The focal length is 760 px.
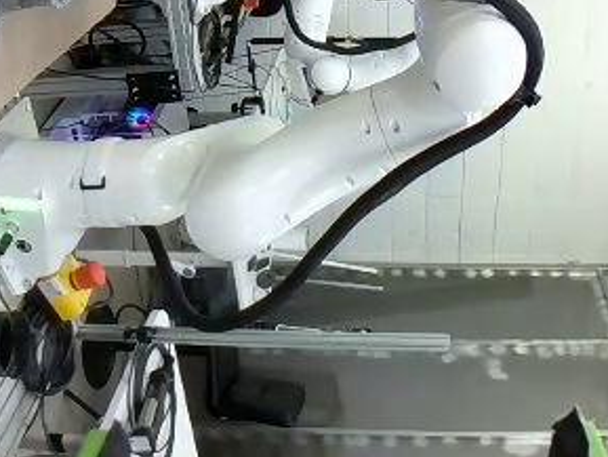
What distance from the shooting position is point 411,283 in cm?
418.2

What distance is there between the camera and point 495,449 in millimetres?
3341

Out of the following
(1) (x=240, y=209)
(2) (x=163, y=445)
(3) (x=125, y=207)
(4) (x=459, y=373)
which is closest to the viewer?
(1) (x=240, y=209)

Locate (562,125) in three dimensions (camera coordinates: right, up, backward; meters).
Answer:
(1.289, 0.516, -3.627)

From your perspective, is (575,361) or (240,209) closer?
(240,209)

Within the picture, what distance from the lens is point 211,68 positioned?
2.107m

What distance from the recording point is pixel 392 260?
166.42 inches

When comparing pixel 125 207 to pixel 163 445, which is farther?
pixel 163 445

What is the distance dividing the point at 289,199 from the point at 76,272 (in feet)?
1.257

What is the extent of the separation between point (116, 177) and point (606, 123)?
3.209 metres

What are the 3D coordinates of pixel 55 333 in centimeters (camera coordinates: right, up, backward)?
(-37.0, -15.6, -108.8)

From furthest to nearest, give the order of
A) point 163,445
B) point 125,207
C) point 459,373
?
point 459,373, point 163,445, point 125,207

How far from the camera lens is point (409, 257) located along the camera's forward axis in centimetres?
419.8

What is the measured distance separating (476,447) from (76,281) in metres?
2.719

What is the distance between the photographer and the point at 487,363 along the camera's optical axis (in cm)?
375.4

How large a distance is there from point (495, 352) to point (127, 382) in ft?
9.542

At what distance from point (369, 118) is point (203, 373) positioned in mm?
2828

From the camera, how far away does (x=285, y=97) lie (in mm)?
2702

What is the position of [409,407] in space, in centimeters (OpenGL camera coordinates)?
(50.5, -85.5, -355.6)

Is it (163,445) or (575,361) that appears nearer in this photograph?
(163,445)

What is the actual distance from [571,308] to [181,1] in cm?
301.3

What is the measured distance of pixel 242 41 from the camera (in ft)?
7.927

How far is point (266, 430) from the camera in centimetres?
346.8
